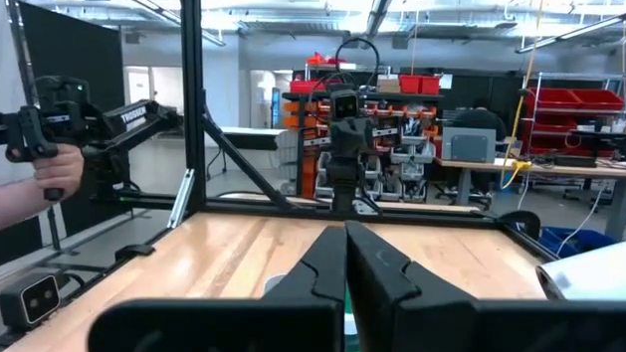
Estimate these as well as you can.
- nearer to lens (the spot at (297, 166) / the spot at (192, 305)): the spot at (192, 305)
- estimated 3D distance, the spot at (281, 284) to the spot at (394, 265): 26 millimetres
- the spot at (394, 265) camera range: 73 millimetres
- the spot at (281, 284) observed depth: 65 millimetres
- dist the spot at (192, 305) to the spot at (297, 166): 2740 millimetres
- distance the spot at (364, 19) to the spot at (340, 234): 5144 millimetres
